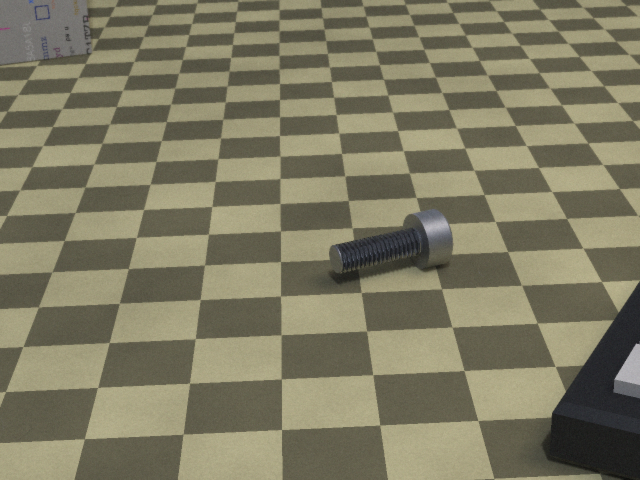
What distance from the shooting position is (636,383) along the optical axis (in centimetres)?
24.0

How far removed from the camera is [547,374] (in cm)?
27.7

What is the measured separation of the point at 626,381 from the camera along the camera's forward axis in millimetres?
241

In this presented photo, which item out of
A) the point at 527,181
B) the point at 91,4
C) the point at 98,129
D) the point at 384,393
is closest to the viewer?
the point at 384,393

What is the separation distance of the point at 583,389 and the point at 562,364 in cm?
3.7

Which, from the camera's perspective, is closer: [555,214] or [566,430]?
[566,430]

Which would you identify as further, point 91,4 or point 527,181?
point 91,4

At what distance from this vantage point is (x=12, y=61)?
0.530m

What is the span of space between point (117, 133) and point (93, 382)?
6.98 inches

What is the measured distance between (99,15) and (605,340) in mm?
409

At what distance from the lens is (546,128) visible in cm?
43.1

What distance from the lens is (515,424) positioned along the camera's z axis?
0.259 meters

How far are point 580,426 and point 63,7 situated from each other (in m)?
0.360

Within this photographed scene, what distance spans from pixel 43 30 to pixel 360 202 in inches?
8.64

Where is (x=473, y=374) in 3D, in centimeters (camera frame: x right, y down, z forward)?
(3.5, 3.1, 27.8)

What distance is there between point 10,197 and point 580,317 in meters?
0.188

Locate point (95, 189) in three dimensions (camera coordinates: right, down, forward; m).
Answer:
(-0.072, -0.016, 0.392)

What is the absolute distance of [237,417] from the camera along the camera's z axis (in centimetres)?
26.5

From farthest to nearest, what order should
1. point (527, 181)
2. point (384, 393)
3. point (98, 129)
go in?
point (98, 129), point (527, 181), point (384, 393)

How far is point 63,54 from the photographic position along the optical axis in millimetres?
536

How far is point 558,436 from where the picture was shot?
0.242m

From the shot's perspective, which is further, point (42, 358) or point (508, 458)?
point (42, 358)

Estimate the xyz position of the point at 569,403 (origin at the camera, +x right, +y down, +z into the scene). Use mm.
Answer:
(49, 32, 240)
